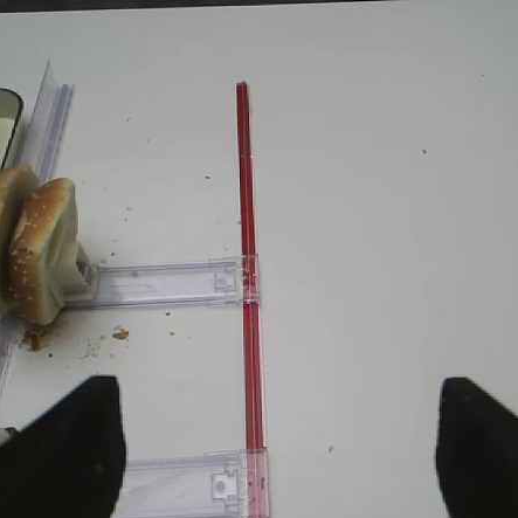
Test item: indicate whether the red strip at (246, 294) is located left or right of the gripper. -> Left
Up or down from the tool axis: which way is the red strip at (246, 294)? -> Down
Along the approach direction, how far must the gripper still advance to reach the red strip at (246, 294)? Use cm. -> ~26.6 cm
